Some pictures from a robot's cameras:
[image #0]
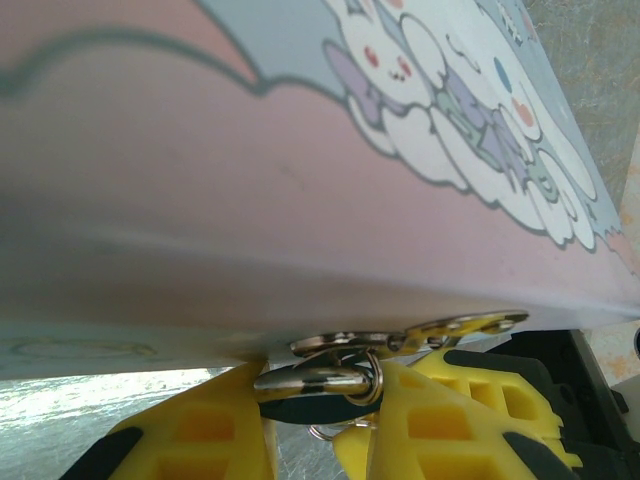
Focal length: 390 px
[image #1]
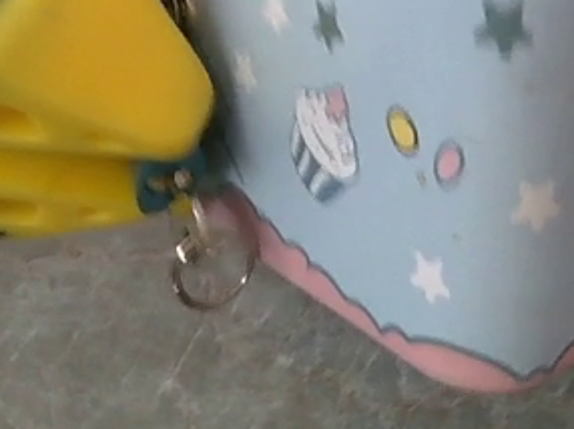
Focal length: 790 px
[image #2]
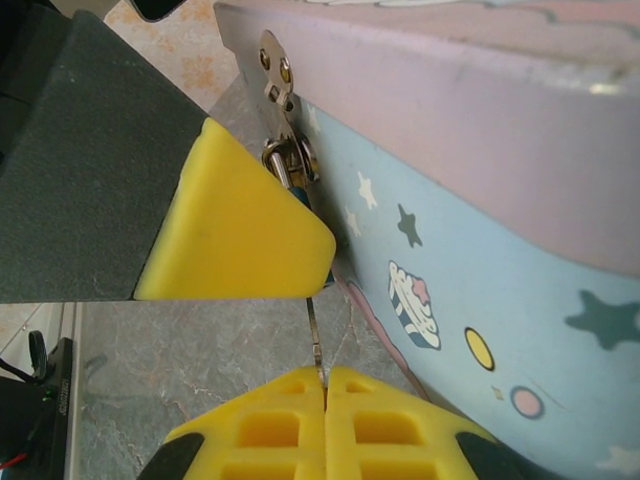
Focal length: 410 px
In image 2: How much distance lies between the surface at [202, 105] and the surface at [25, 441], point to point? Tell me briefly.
Just about 47.4 cm.
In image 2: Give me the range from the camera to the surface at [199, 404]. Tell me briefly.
Approximately 25.1 cm.
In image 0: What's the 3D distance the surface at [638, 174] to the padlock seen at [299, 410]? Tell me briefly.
~68.5 cm
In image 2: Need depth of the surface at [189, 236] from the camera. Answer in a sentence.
The surface at [189, 236] sits about 7.5 cm away.
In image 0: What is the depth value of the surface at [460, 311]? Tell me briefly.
6.1 cm or so.
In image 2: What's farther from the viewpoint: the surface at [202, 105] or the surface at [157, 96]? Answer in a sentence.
It's the surface at [202, 105].
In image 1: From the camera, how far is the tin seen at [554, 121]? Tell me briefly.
Roughly 8.9 cm from the viewpoint.
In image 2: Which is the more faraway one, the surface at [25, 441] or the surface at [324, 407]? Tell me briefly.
The surface at [25, 441].
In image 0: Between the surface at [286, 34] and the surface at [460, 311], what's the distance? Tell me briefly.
4.6 cm or so.
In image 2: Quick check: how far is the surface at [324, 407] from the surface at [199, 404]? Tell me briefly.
20.6 cm or so.
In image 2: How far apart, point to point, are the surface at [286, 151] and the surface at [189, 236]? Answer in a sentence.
I get 3.7 cm.
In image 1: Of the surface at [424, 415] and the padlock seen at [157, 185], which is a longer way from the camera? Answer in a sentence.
It would be the surface at [424, 415].
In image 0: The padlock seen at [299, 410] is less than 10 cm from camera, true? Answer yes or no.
Yes.
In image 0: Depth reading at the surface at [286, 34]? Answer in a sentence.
It's roughly 4.4 cm from the lens.
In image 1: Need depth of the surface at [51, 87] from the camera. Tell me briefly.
11.2 cm.
